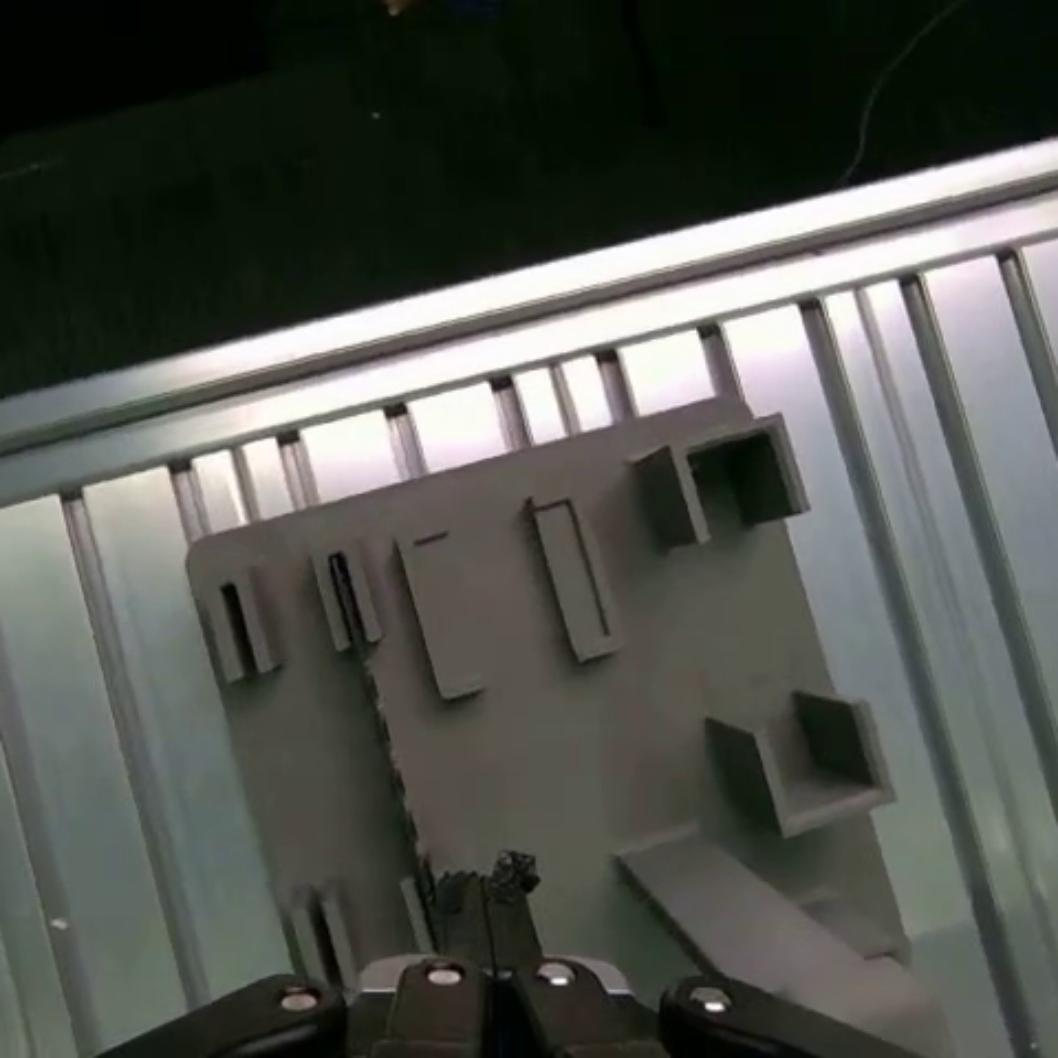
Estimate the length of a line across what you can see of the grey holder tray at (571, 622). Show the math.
Physical size ≈ 20.0 cm
Edge pixels: (274, 877), (867, 714)
Apparent size = √((867 − 274)² + (877 − 714)²) = 615 px
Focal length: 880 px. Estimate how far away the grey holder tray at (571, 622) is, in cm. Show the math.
Depth = focal length × physical size / apparent size = 880 × 20.0 / 615 = 28.6 cm
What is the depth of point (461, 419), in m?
0.314
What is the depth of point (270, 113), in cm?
113.5
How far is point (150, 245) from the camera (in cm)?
111.7
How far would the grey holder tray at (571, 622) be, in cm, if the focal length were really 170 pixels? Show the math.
Depth = focal length × physical size / apparent size = 170 × 20.0 / 615 = 5.5 cm
